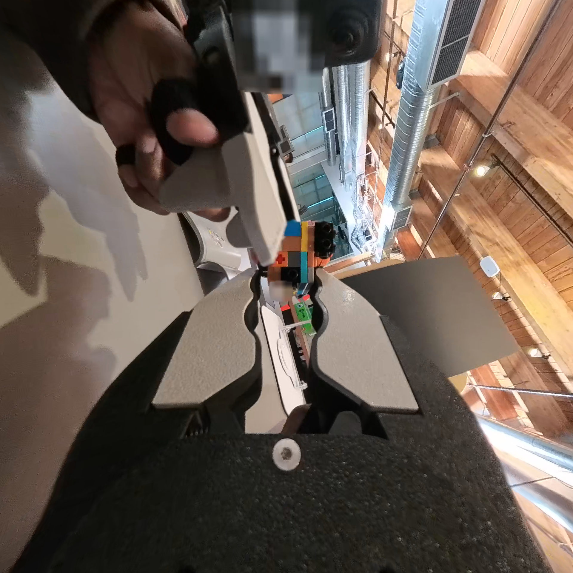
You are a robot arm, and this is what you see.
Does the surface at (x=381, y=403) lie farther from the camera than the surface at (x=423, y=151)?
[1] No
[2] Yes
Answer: [1] No
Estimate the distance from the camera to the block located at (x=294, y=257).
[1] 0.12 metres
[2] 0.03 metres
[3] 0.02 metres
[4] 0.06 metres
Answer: [1] 0.12 metres
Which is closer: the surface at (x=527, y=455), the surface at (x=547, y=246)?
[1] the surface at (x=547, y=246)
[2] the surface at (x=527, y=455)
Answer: [1] the surface at (x=547, y=246)
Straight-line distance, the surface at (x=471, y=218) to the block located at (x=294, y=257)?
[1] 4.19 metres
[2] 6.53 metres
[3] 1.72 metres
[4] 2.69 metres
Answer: [1] 4.19 metres
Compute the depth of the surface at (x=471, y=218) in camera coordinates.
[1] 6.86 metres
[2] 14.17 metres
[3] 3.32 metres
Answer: [3] 3.32 metres
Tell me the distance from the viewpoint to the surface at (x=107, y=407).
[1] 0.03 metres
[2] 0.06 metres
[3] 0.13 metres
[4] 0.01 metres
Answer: [2] 0.06 metres
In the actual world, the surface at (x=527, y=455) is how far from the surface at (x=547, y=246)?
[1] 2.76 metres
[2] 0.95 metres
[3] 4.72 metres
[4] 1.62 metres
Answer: [1] 2.76 metres
